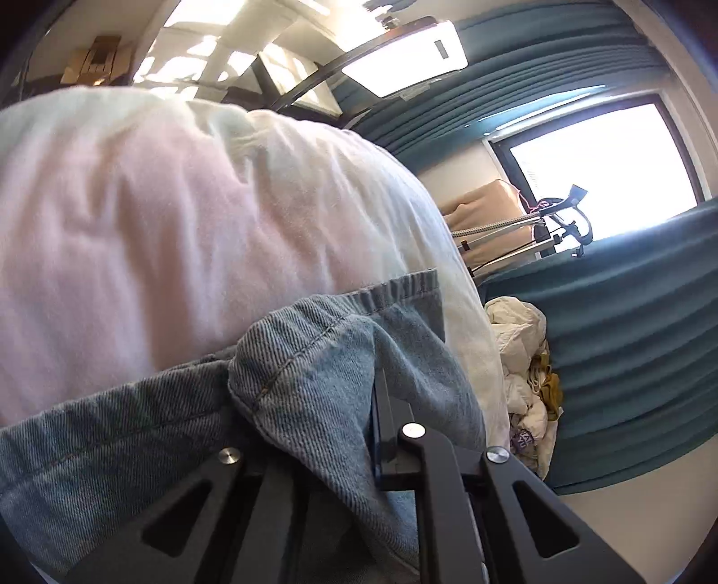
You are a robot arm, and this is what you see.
The distance between the camera and the spot at [571, 437] comes out to 109.9cm.
The distance between the camera and the spot at [541, 310] comes out to 111.5cm.
The distance between the camera and the spot at [148, 177] comes out to 8.1cm.
